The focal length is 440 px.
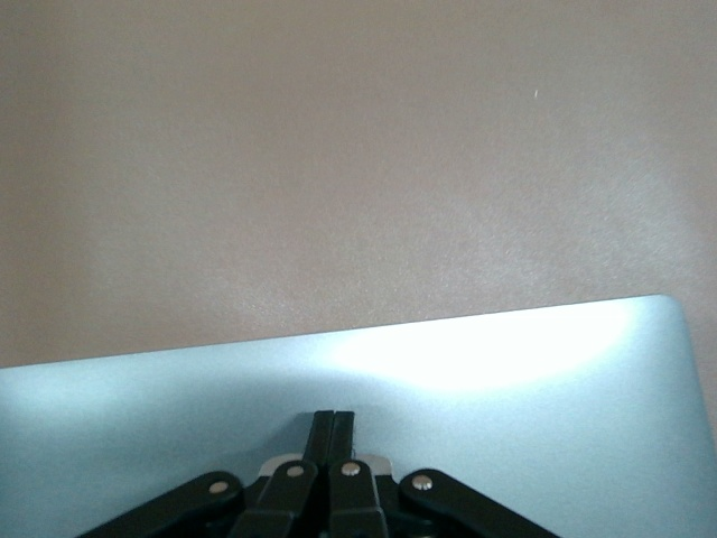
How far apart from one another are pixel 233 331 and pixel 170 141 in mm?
92

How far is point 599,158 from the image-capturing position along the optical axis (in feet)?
0.68

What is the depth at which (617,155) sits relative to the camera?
20.8 cm

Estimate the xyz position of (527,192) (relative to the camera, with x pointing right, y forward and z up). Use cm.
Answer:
(7.7, 20.3, 3.8)

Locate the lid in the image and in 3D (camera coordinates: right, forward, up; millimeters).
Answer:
(527,382), at (70, 184, -46)

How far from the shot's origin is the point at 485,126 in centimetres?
20.7

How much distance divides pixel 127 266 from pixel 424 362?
134mm

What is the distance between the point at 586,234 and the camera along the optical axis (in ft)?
0.66

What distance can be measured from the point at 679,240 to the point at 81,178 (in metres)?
0.28

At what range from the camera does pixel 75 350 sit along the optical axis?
18.0 centimetres

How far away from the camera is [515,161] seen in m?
0.20

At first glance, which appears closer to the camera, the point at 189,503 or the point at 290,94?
the point at 189,503

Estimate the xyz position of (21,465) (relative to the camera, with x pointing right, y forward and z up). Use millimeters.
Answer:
(-130, 165, -74)

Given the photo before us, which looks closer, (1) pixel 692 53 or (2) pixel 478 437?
(2) pixel 478 437

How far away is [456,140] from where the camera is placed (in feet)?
0.67

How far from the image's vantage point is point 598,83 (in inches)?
8.42

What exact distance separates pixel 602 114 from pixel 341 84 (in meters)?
0.13

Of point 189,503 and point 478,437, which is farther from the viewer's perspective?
point 478,437
